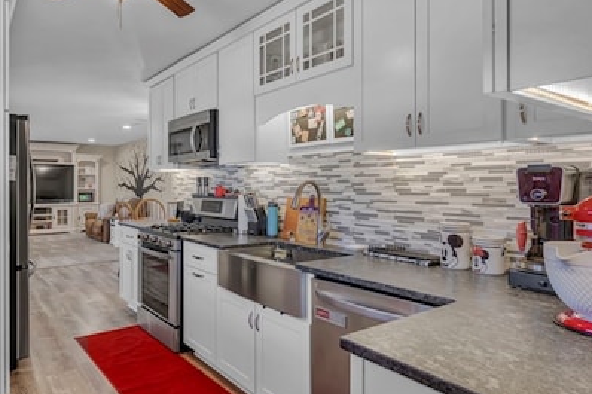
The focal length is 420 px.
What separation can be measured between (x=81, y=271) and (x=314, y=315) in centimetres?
490

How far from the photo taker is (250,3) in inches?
106

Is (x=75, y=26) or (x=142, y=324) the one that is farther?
(x=142, y=324)

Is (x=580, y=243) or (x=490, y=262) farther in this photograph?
(x=490, y=262)

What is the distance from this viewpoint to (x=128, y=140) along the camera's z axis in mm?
9578

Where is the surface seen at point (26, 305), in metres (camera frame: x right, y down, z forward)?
(-1.93, 0.77, 2.68)

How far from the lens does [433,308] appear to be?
56.7 inches

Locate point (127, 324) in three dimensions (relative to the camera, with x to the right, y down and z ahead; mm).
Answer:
(-1552, 1170, 3579)

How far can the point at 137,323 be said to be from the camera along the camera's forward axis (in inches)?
142

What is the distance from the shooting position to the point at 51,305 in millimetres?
3987

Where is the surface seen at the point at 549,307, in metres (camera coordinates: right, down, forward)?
(0.75, 0.33, 1.39)

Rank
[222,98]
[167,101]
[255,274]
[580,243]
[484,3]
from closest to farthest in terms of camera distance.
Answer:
1. [484,3]
2. [580,243]
3. [255,274]
4. [222,98]
5. [167,101]

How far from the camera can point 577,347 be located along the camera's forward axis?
3.42 feet

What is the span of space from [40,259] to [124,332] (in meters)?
4.06

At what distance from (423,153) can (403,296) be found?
3.23 ft

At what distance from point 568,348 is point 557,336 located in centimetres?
8

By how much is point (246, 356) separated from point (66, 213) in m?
9.61

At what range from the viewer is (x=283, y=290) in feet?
6.93

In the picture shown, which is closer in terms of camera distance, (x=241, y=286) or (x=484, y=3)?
(x=484, y=3)

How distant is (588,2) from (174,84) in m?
3.51

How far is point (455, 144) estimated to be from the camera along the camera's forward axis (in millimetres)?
1904

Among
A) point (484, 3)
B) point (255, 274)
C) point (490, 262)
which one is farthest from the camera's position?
point (255, 274)

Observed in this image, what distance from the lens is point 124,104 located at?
549 centimetres
